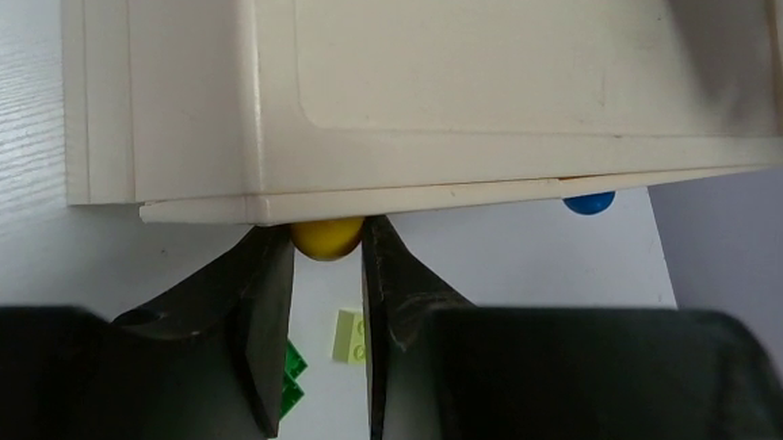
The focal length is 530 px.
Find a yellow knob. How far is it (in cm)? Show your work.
Pixel: (323, 240)
Edges: (295, 243), (359, 237)
Apparent size = sqrt((359 - 295)^2 + (243 - 237)^2) = 64 px
Physical size: about 1.5 cm
Depth = focal length * physical size / apparent size = 530 * 1.5 / 64 = 12.4 cm
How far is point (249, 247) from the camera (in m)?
0.11
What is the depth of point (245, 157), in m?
0.08
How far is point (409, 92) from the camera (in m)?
0.10
